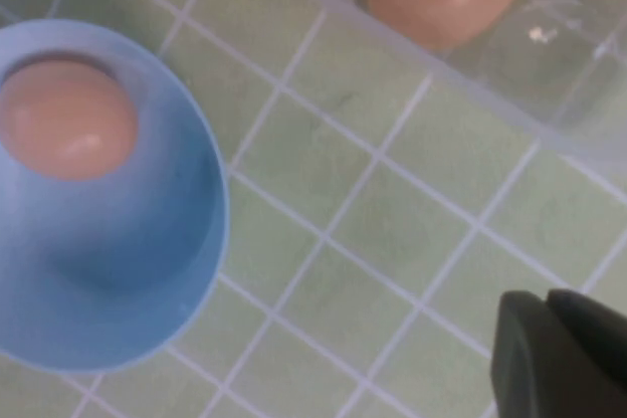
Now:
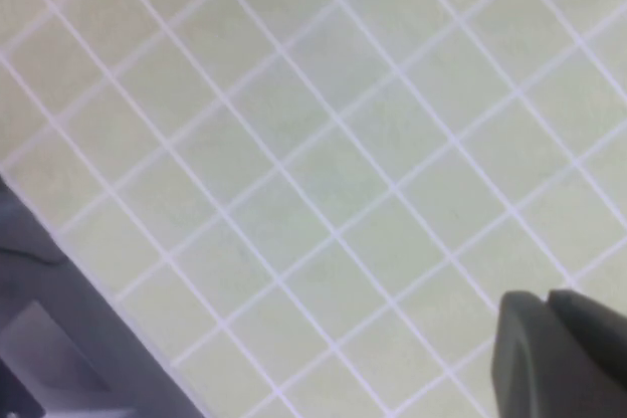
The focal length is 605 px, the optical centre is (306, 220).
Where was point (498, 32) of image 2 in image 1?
[324, 312]
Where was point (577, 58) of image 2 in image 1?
[421, 321]
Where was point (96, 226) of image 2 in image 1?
out of view
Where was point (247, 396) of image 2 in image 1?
out of view
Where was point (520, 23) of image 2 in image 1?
[345, 296]
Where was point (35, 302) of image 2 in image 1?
out of view
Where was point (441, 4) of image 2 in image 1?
[251, 295]
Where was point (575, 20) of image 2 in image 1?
[405, 279]
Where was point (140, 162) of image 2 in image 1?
out of view
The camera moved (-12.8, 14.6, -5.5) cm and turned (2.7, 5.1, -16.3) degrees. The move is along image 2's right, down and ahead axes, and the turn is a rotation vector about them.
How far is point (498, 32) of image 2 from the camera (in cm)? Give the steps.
In image 1: (324, 312)
Lens distortion: small
Without the rotation = (324, 312) rotated by (-2.7, -5.1, 16.3) degrees = (240, 335)
Disparity in y = 335 - 32 = 303 px
Pixels from centre = 335 - 220 = 115 px
Depth = (focal length · move down - pixels from centre · move ahead) / disparity = (605 · 14.6 - 115 · (-5.5)) / 303 = (8833 - (-632.5)) / 303 = 9465.5 / 303 = 31.2 cm
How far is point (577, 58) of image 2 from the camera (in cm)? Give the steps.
In image 1: (421, 321)
Lens distortion: small
Without the rotation = (421, 321) rotated by (-2.7, -5.1, 16.3) degrees = (331, 370)
Disparity in y = 370 - 58 = 312 px
Pixels from centre = 370 - 220 = 150 px
Depth = (focal length · move down - pixels from centre · move ahead) / disparity = (605 · 14.6 - 150 · (-5.5)) / 312 = (8833 - (-825)) / 312 = 9658 / 312 = 31.0 cm
